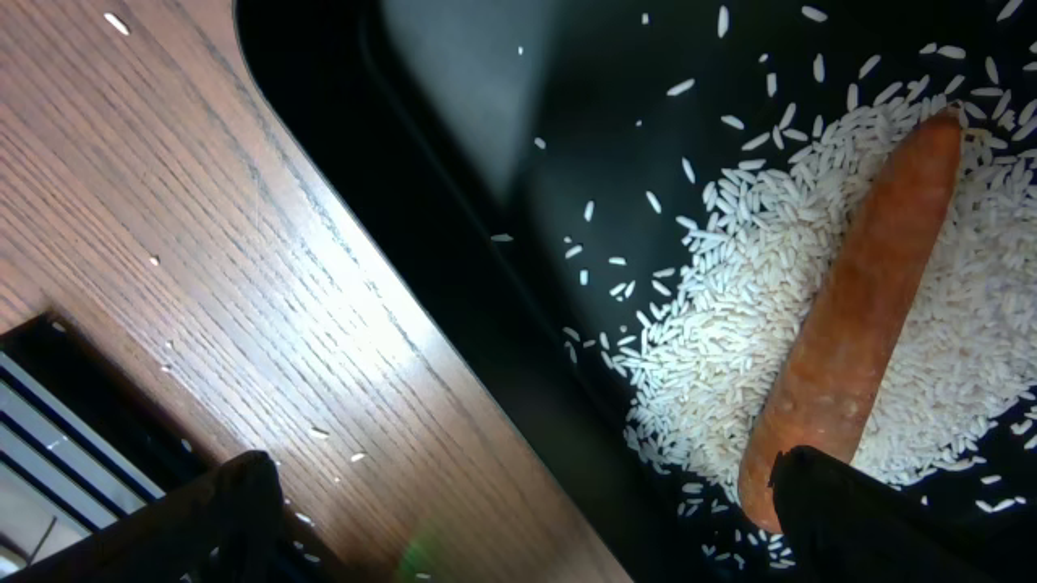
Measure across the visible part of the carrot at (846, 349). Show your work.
True size ≈ 12.9 cm
Edge pixels: (763, 526), (956, 118)
Size in pixels = √((956 - 763)² + (526 - 118)²) = 451 px
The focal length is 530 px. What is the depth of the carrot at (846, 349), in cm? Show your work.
Depth = focal length × true size / size in pixels = 530 × 12.9 / 451 = 15.2 cm
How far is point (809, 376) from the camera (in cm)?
14.8
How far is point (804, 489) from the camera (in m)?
0.084
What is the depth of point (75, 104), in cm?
16.1
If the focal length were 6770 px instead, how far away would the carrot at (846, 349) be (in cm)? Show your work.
Depth = focal length × true size / size in pixels = 6770 × 12.9 / 451 = 193.6 cm
